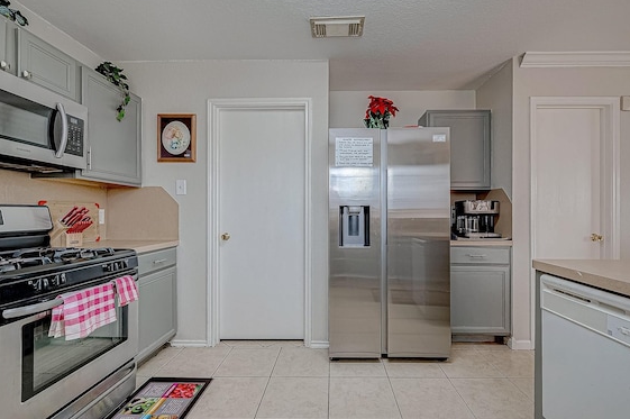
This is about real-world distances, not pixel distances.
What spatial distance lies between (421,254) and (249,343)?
1.66 m

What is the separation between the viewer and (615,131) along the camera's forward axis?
105 inches

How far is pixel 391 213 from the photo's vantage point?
2.44m

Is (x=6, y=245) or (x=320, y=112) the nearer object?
(x=6, y=245)

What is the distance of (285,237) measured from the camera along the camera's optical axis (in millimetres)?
2906

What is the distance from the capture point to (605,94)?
268 cm

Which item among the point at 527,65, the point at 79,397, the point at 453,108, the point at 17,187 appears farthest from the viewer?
the point at 453,108

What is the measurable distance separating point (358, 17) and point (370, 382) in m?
2.45

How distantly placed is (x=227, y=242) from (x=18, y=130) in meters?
1.57

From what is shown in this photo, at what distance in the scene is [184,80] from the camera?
2.84 m

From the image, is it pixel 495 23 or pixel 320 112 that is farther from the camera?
pixel 320 112

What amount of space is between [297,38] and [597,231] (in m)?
3.03

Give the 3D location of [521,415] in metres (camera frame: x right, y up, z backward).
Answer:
(1.17, -1.16, -1.77)

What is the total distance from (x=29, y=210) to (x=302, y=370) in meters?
2.05

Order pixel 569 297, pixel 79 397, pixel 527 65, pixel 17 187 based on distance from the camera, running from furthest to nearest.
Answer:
1. pixel 527 65
2. pixel 17 187
3. pixel 79 397
4. pixel 569 297

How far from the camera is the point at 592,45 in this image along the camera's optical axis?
246cm

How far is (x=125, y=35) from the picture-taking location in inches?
96.0

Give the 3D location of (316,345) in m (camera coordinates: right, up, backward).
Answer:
(0.02, -1.15, -2.74)

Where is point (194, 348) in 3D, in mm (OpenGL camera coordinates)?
(-996, -1164, -2762)

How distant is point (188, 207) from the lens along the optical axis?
2828 mm

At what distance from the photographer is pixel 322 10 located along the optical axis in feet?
6.87

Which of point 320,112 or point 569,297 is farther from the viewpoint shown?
point 320,112

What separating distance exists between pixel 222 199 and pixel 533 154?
9.04ft
